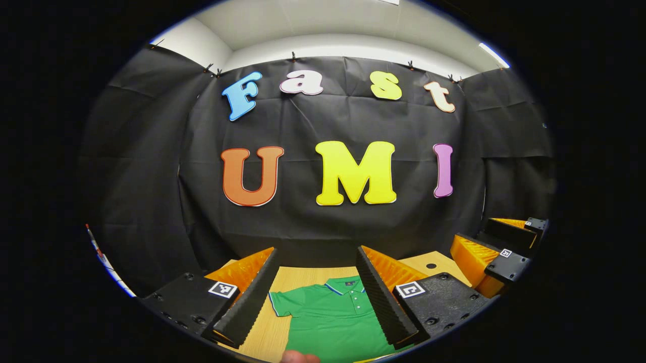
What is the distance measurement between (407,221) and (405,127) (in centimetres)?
51.4

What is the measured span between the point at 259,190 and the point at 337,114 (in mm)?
525

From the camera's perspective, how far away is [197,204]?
0.616m

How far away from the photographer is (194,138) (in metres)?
0.609

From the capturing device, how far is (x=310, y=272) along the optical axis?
0.600 m

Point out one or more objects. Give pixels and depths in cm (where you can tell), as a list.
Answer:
- table (303, 275): 57.7 cm
- green shirt (332, 317)

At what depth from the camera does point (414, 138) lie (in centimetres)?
66.5

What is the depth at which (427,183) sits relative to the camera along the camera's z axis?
621 millimetres

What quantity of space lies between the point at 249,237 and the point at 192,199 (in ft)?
1.212

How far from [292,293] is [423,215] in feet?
2.176

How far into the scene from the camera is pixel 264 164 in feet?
2.214

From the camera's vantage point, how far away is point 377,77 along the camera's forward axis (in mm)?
685

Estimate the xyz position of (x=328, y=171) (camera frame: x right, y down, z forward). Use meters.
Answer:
(0.029, -0.062, 0.661)

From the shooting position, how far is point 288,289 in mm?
466

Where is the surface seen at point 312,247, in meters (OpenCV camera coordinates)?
(-0.039, 0.311, 0.647)
